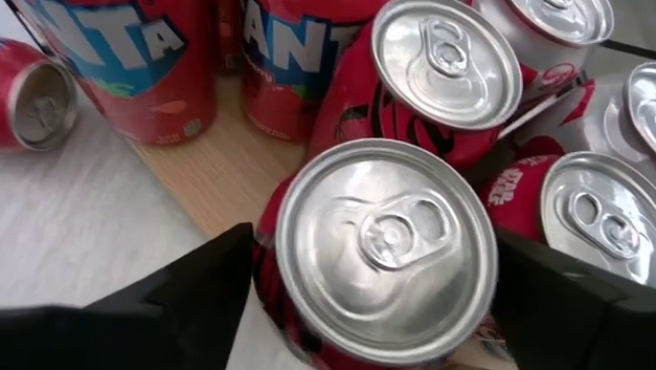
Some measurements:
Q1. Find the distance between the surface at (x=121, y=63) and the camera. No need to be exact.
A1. 13 centimetres.

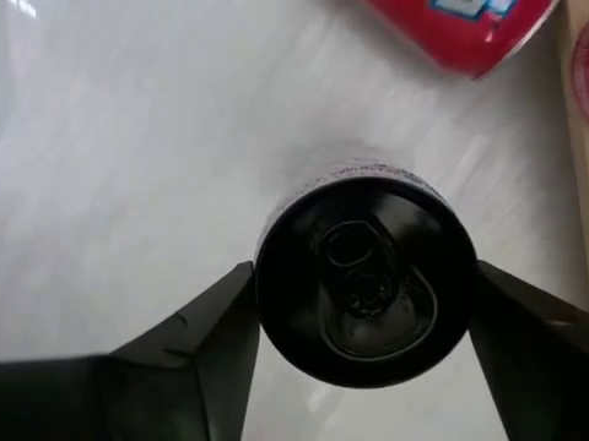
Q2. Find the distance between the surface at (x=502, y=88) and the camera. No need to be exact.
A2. 23 centimetres.

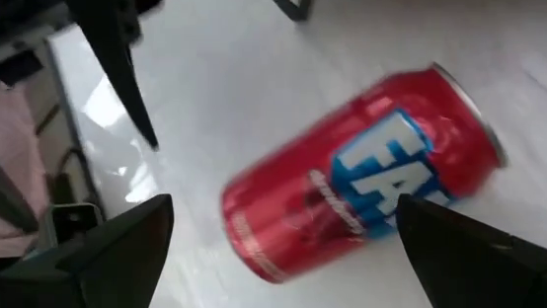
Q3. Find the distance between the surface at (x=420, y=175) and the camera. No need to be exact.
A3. 12 centimetres.

